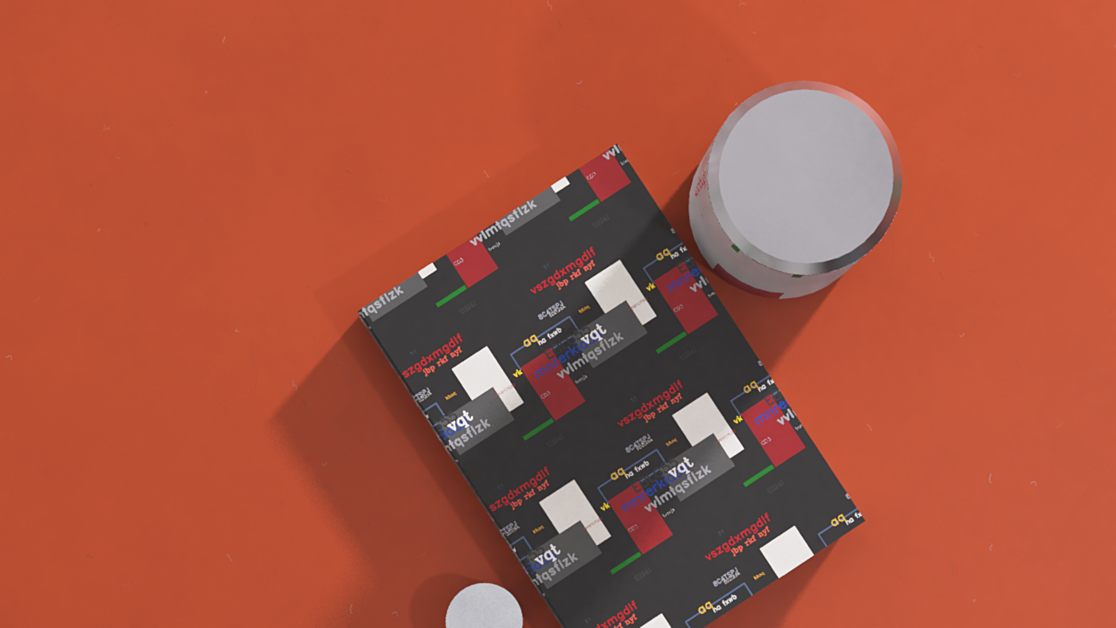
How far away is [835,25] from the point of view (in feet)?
4.914

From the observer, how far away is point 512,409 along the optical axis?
1455 millimetres

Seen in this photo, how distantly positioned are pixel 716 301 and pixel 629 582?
117mm

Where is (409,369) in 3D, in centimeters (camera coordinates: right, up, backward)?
(-5.9, -2.2, -145.5)

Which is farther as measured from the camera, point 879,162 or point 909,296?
point 909,296

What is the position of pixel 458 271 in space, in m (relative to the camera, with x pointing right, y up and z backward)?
(-0.040, 0.017, -1.459)

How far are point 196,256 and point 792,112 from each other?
26.0cm

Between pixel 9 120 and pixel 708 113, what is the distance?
11.16 inches

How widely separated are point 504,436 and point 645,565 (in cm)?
7.6

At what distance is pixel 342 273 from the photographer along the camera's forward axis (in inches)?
58.35

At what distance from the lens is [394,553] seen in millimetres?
1473

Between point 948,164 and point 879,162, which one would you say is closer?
point 879,162

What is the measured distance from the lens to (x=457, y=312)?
145.7 centimetres

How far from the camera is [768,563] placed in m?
1.453

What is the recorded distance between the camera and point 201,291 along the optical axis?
1.480 meters

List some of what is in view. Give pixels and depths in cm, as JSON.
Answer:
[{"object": "can", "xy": [795, 189], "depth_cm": 138.0}]

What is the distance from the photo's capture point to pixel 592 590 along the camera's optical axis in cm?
145.0
